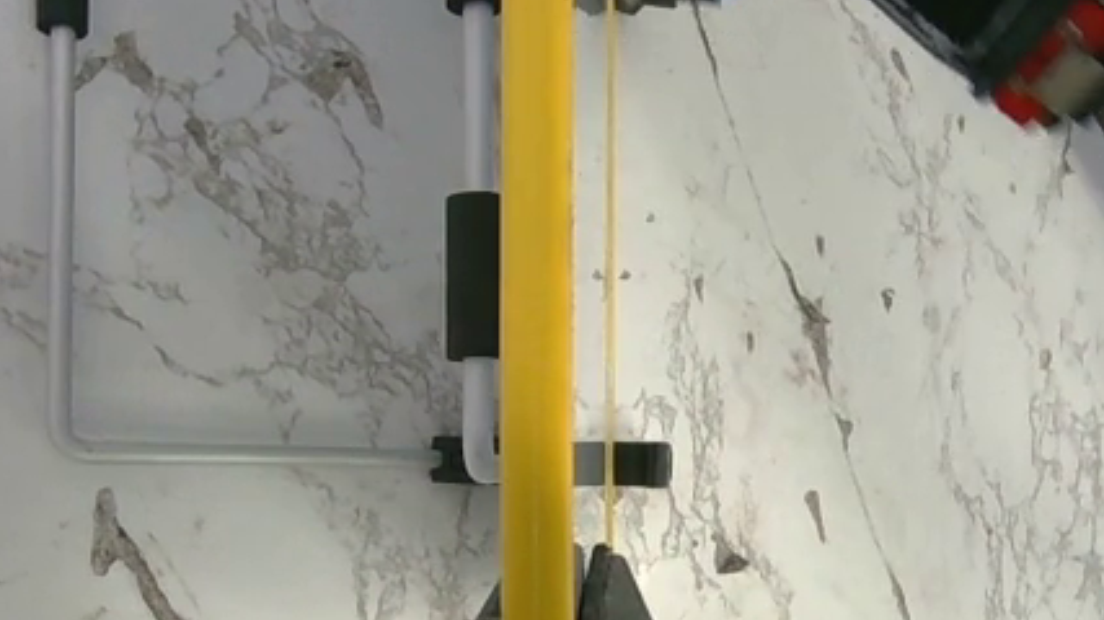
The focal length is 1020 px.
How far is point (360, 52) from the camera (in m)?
0.27
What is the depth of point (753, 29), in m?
0.36
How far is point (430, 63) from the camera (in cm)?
28.1
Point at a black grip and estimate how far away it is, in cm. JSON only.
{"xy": [471, 213], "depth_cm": 16.7}
